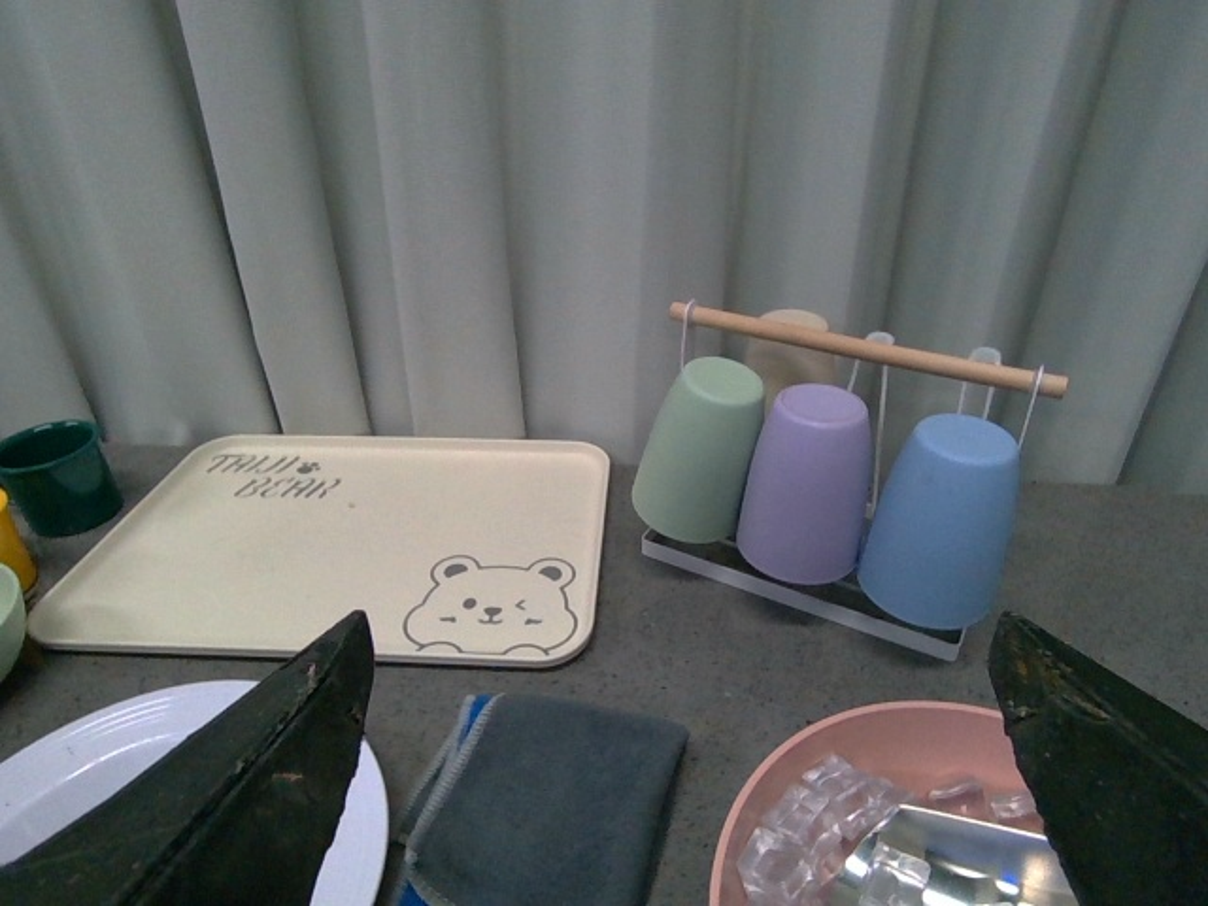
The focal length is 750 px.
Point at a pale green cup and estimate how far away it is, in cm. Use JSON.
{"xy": [689, 482], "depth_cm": 48.2}
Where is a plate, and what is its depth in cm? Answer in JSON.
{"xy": [78, 765], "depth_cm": 38.9}
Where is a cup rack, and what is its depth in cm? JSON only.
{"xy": [840, 603], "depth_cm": 49.9}
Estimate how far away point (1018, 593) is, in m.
0.534
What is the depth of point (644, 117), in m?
0.531
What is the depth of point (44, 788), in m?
0.379
